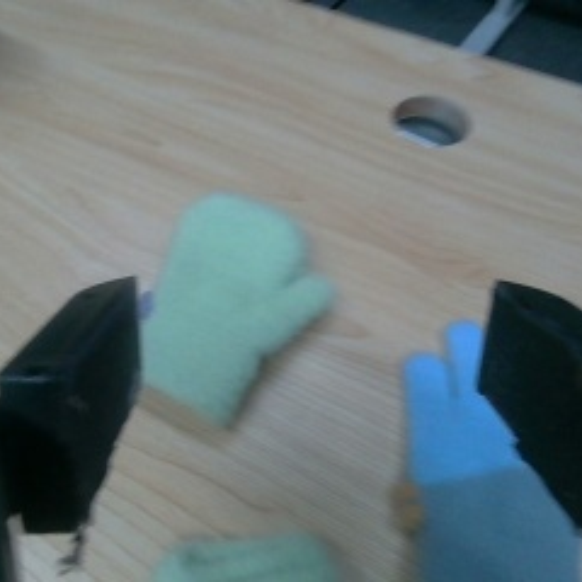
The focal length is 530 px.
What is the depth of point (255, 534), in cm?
20.7
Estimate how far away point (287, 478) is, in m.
0.219
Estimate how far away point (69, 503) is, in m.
0.072
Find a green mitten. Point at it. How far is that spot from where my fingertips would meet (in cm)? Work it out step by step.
Where the fingertips would meet: at (300, 321), depth ≈ 11.2 cm
Green mitten: at (238, 297), depth ≈ 24.4 cm
Ahead = object depth - fingertip depth = 24.4 - 11.2 = 13.2 cm
Right of the fingertips ≈ -1.8 cm
Down from the fingertips ≈ -0.3 cm
Total distance = sqrt(ahead^2 + right^2 + down^2) = sqrt(13.2^2 + (-1.8)^2 + (-0.3)^2) = 13.3 cm
